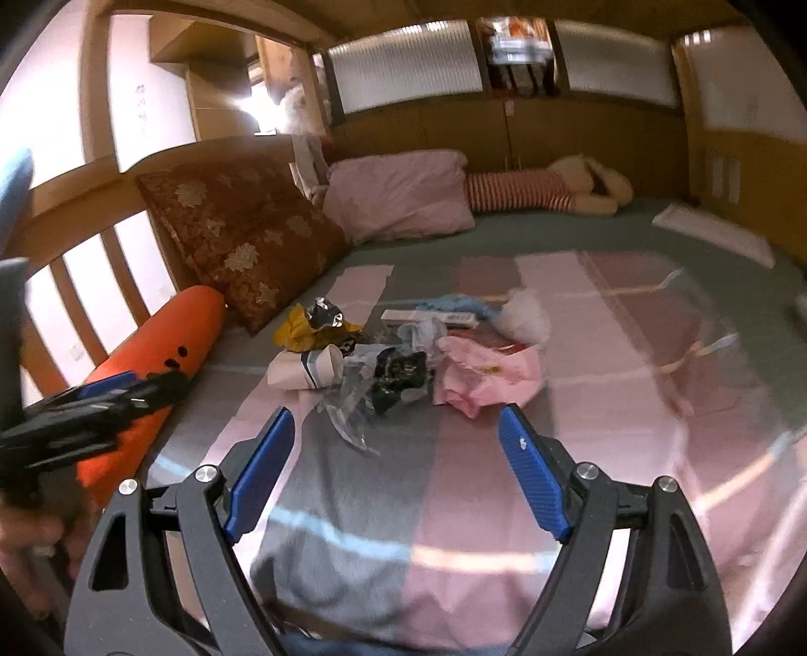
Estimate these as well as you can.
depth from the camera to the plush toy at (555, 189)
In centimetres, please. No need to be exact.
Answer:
Somewhere near 94 cm.
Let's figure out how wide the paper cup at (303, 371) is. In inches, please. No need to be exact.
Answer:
Somewhere near 2 in.
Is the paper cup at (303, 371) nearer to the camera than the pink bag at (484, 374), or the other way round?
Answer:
Should be the pink bag.
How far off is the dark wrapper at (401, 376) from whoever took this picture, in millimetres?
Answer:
Roughly 320 mm.
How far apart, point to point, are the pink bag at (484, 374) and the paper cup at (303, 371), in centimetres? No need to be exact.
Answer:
Best guess: 22 cm.
